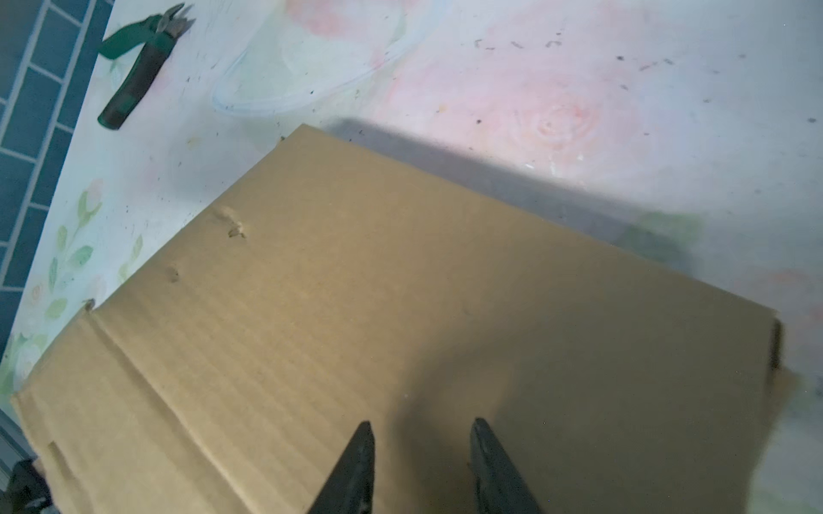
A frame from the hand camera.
move to the cardboard @ 358,293 in tool frame (mm) = left by 25 / up by 20 / forward by 50
